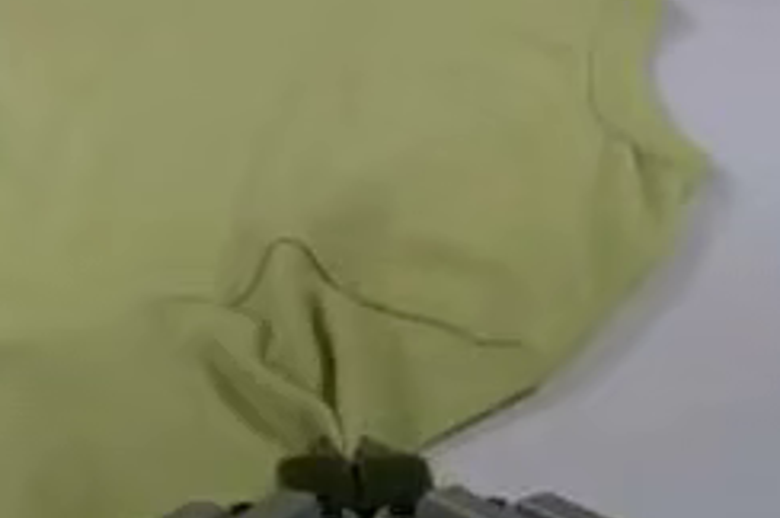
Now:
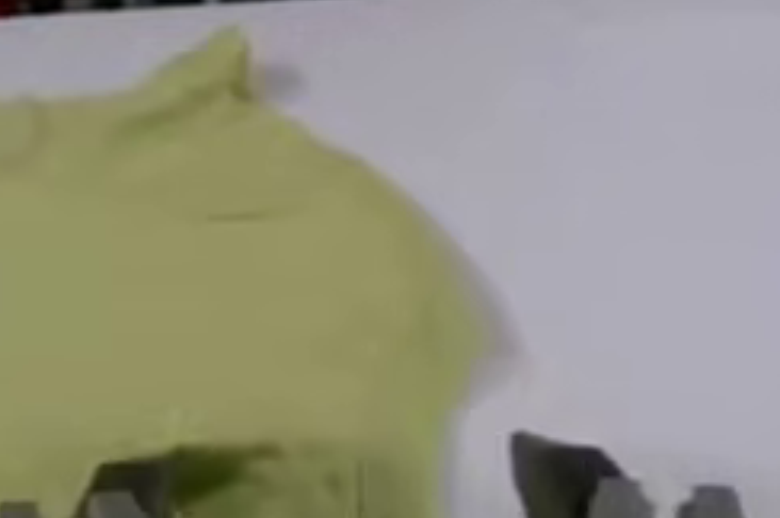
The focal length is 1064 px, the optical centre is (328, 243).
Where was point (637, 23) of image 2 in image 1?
out of view
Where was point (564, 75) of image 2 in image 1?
out of view
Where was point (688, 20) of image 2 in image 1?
out of view
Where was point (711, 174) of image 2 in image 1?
out of view
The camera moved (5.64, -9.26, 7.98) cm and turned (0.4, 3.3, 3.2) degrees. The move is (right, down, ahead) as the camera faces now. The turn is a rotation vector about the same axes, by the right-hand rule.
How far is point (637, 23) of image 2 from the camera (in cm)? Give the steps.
In image 1: out of view, so can't triangulate
Depth by eye ~ 52.6 cm
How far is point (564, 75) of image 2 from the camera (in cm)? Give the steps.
In image 1: out of view, so can't triangulate
Depth by eye ~ 48.4 cm
